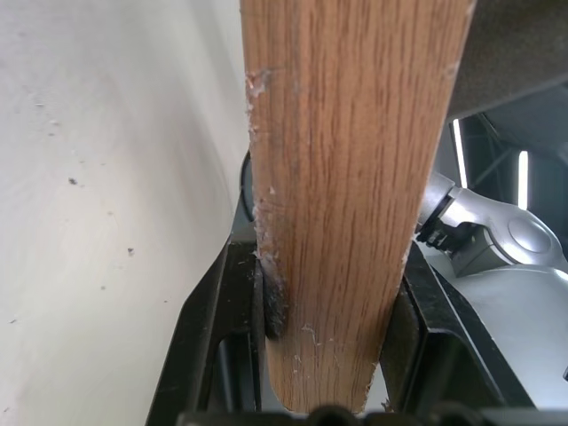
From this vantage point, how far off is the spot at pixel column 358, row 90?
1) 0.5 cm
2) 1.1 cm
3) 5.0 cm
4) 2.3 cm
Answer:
3)
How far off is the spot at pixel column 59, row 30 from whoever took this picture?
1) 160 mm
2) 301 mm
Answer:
1)
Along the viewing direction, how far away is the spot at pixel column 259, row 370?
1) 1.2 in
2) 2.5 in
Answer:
2)
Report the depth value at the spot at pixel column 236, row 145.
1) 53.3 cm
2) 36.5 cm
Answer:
2)
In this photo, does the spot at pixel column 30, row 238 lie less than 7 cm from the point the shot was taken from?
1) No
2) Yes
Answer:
1)
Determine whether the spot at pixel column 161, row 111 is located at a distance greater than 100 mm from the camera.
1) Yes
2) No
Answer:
1)
